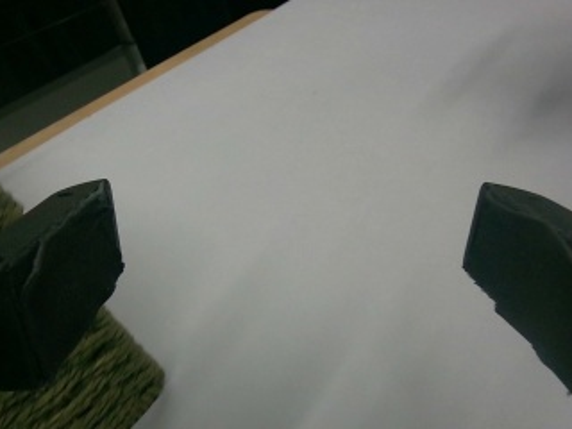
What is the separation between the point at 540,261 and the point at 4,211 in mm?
121

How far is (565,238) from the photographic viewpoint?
7.1 cm

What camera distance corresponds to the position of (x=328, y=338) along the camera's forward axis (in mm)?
172

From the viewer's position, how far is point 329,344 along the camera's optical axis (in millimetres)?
170

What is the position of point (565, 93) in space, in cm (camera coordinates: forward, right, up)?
(28.3, 19.7, 8.5)

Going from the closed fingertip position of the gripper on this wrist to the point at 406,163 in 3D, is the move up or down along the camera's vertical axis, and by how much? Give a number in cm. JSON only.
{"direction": "up", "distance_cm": 3.9}

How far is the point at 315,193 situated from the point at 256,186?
43mm

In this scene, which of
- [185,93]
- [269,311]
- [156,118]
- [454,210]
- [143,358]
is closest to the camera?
[143,358]

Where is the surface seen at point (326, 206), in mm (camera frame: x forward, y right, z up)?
(238, 24, 5)

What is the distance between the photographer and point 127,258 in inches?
9.23

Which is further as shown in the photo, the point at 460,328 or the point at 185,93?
the point at 185,93

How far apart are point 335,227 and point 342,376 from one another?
0.284 ft

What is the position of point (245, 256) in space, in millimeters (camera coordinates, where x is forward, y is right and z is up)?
(218, -23, -24)

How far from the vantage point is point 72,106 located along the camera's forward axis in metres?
1.608

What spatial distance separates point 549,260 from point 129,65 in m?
1.950

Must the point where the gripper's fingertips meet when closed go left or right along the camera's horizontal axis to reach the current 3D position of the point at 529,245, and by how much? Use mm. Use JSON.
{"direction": "right", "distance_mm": 43}

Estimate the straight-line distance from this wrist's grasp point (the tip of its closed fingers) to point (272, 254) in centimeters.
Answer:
10.4

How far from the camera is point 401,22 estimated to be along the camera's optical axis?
0.458 metres

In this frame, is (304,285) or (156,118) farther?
(156,118)

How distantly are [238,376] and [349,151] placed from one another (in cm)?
17.2

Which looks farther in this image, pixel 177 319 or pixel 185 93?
pixel 185 93

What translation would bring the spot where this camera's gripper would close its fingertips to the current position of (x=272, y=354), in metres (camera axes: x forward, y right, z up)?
(0.058, -0.010, -0.056)

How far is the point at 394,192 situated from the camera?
9.29 inches

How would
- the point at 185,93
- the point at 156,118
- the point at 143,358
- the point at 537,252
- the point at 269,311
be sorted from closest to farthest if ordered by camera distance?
the point at 537,252
the point at 143,358
the point at 269,311
the point at 156,118
the point at 185,93

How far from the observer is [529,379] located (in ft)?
0.481

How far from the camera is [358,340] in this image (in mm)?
169

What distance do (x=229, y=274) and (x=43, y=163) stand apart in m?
0.259
